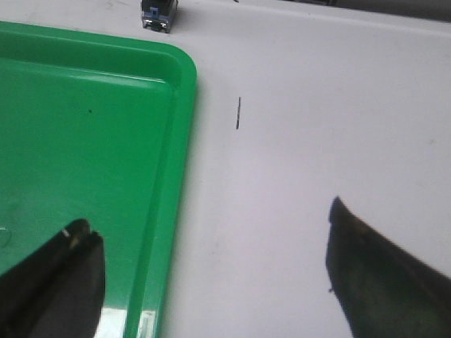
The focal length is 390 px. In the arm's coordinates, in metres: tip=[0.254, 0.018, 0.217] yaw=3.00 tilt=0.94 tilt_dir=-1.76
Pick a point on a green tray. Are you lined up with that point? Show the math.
Green tray: at (72, 121)
Spot straight below the gripper: (201, 333)
Gap right in the image: about -0.117 m
Gap up in the image: about 0.173 m
Image right, in the arm's axes = (cos(yaw), sin(yaw)) = (cos(3.00), sin(3.00)) = (-0.990, 0.141)
Image up, in the arm's axes = (-sin(yaw), cos(yaw)) = (-0.141, -0.990)
Move = gap right * image right + gap up * image up = -0.117 * (-0.990, 0.141) + 0.173 * (-0.141, -0.990) = (0.091, -0.188) m
New position = tip + move = (0.254, 0.018) + (0.091, -0.188) = (0.345, -0.170) m
Distance to move = sqrt(0.091^2 + (-0.188)^2) = 0.209 m
Lined up (within 0.02 m)? 0.209 >= 0.02, so no
